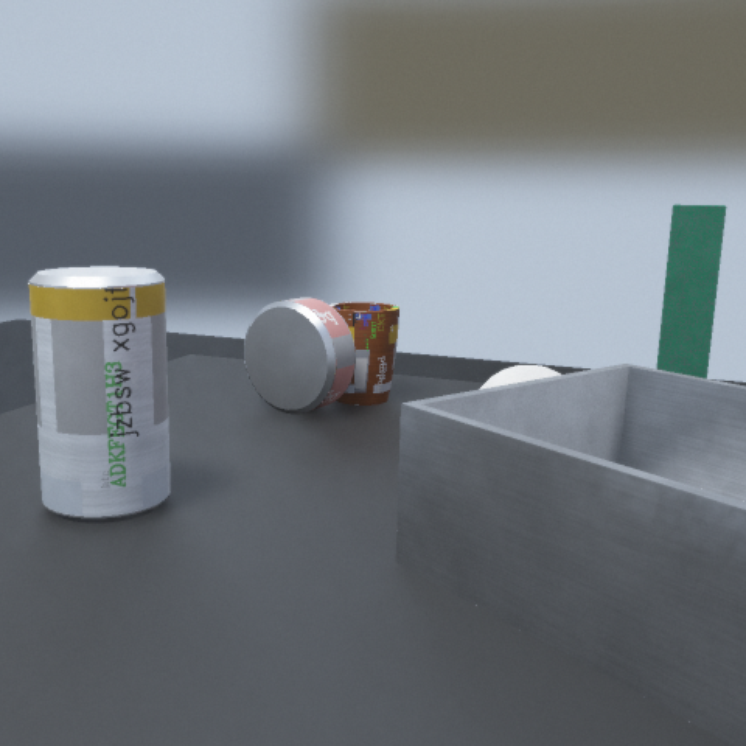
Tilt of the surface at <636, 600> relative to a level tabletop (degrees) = 90
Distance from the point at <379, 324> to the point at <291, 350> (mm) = 75
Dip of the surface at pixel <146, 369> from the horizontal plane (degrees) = 90
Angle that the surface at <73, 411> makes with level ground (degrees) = 90
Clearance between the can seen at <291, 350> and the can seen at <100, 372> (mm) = 167
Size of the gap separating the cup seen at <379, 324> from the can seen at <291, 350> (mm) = 13
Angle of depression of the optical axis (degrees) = 12
